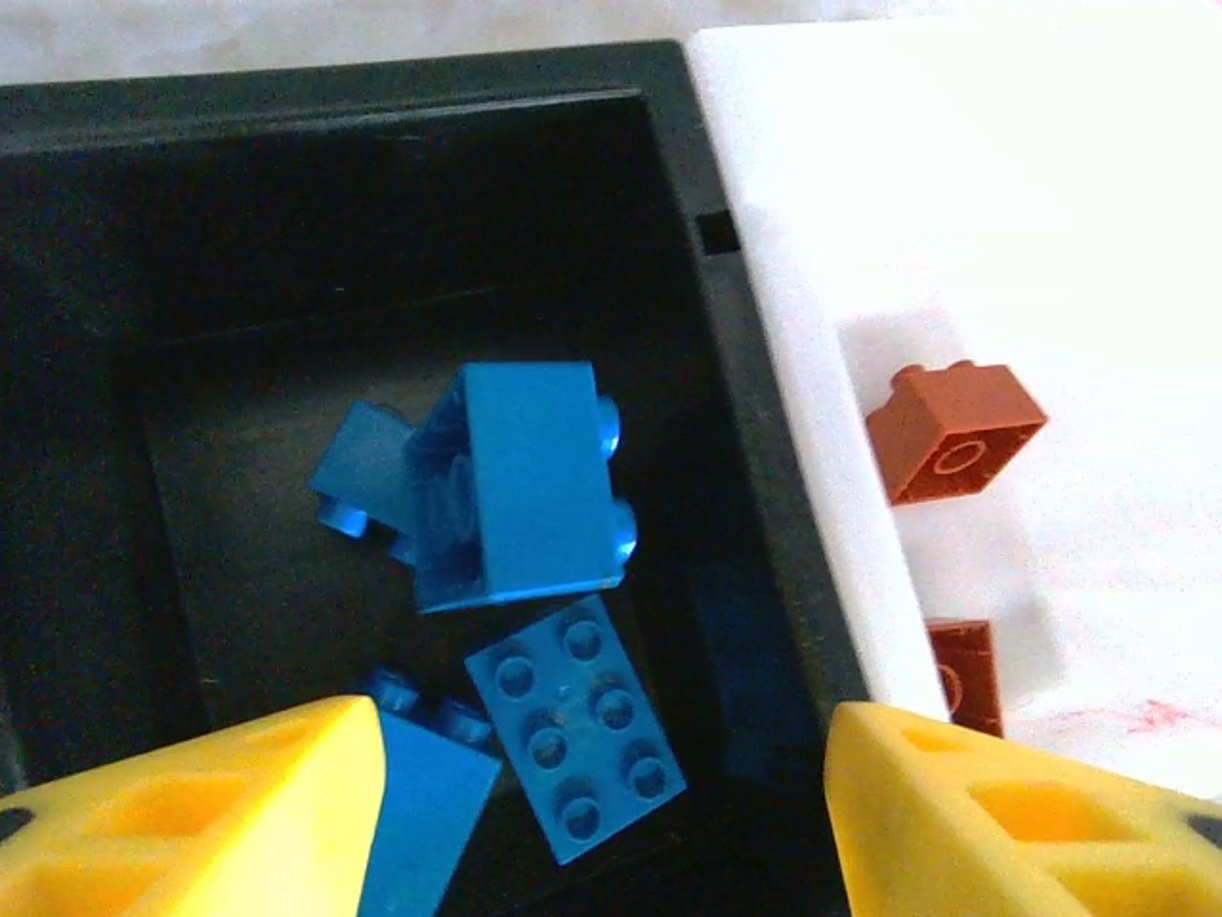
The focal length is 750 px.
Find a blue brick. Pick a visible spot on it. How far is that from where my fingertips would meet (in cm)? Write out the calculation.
Where the fingertips would meet: at (604, 739), depth: about 9.4 cm
Blue brick: at (579, 730), depth: about 15.9 cm
Ahead = object depth - fingertip depth = 15.9 - 9.4 = 6.5 cm
Right of the fingertips: about -0.5 cm
Down from the fingertips: about 2.2 cm
Distance = sqrt(ahead^2 + right^2 + down^2) = sqrt(6.5^2 + (-0.5)^2 + 2.2^2) = 6.9 cm
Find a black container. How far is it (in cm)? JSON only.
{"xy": [243, 253], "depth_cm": 13.3}
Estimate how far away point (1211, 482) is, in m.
0.243
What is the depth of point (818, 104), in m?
0.136
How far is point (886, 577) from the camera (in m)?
0.118
